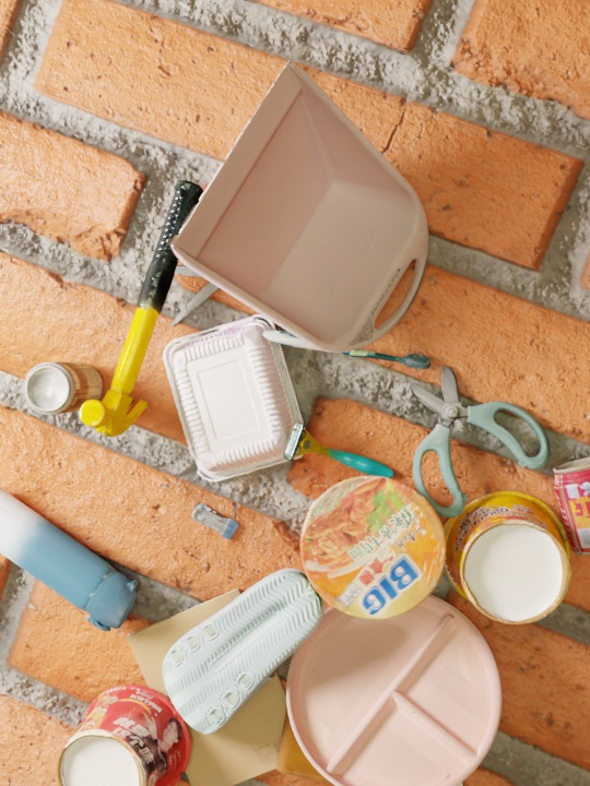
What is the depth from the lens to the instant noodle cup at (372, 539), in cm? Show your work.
Opposite edges: (300, 547), (445, 547)
Actual size across the view ~ 15.8 cm
Apparent size = 445 - 300 = 145 px
Focal length ~ 1000 px
Depth = focal length * actual size / apparent size = 1000 * 15.8 / 145 = 109.0 cm
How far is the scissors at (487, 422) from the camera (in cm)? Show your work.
Opposite edges: (415, 487), (534, 419)
Actual size across the view ~ 15.1 cm
Apparent size = sqrt((534 - 415)**2 + (487 - 419)**2) = 137 px
Depth = focal length * actual size / apparent size = 1000 * 15.1 / 137 = 110.2 cm
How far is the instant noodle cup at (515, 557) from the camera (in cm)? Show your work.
Opposite edges: (508, 490), (508, 624)
Actual size across the view ~ 14.2 cm
Apparent size = 624 - 490 = 134 px
Depth = focal length * actual size / apparent size = 1000 * 14.2 / 134 = 106.0 cm
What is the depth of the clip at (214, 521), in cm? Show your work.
Opposite edges: (193, 508), (235, 532)
Actual size across the view ~ 5.6 cm
Apparent size = sqrt((235 - 193)**2 + (532 - 508)**2) = 48 px
Depth = focal length * actual size / apparent size = 1000 * 5.6 / 48 = 116.7 cm
